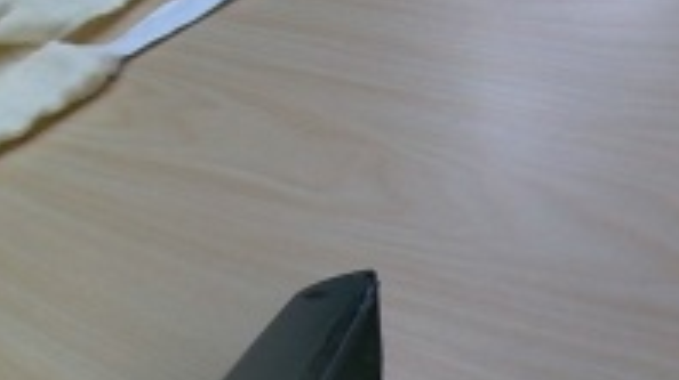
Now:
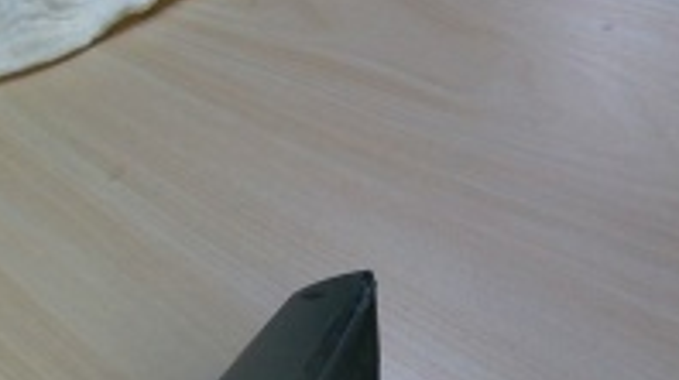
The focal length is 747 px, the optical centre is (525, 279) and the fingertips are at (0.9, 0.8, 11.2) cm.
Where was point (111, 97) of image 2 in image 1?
out of view
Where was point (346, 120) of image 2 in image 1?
[213, 226]
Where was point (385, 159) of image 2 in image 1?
[249, 260]
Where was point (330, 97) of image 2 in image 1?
[198, 206]
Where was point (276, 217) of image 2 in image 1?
[143, 324]
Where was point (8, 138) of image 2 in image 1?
out of view
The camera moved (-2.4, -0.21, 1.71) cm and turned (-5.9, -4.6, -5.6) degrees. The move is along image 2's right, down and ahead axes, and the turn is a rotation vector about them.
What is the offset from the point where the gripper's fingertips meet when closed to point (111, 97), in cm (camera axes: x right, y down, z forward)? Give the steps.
Match in image 1: out of view, so can't triangulate
Estimated depth ≈ 26.0 cm
Right of the camera = (x - centre x) · depth / focal length = (111 - 525) · 26.0 / 747 = -14.4 cm
Down from the camera = (y - centre y) · depth / focal length = (97 - 279) · 26.0 / 747 = -6.3 cm
Offset = (right, down, depth) - fingertips = (-14.4, -6.3, 26.0) - (0.9, 0.8, 11.2) = (-15.3, -7.1, 14.8) cm
Between the fingers? no
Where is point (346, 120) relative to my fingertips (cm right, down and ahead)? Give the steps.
Match in image 1: (213, 226)
Lens distortion: small
Corrected for the turn = (213, 226) rotated by (5.9, 4.6, 5.6) degrees = (288, 124)
Disparity in x = 288 - 346 = -58 px
Pixels from centre = 288 - 525 = -237 px
Depth = (focal length · move right - pixels from centre · move ahead) / disparity = (747 · (-2.4) - (-237) · 1.71) / (-58) = (-1792.8 - (-405.27)) / (-58) = -1387.53 / (-58) = 23.9 cm
Right of the camera = (x - centre x) · depth / focal length = (346 - 525) · 23.9 / 747 = -5.7 cm
Down from the camera = (y - centre y) · depth / focal length = (120 - 279) · 23.9 / 747 = -5.1 cm
Offset = (right, down, depth) - fingertips = (-5.7, -5.1, 23.9) - (0.9, 0.8, 11.2) = (-6.6, -5.9, 12.7) cm
Between the fingers? no
